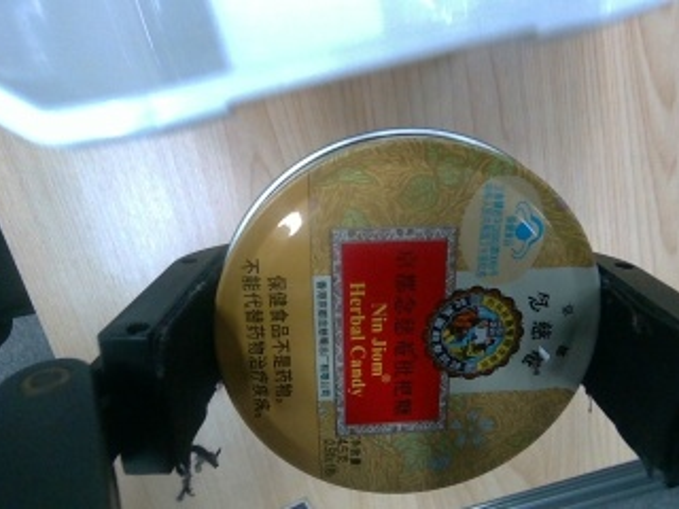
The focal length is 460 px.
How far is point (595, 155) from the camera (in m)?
0.251
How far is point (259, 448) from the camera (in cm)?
27.0
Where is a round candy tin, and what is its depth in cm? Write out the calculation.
Position in the image: (410, 287)
Edges: (217, 310), (597, 310)
Apparent span = 597 - 217 = 380 px
Real span: about 6.7 cm
Distance from the camera = focal length * real span / apparent span = 460 * 6.7 / 380 = 8.1 cm
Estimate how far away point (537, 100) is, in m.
0.239
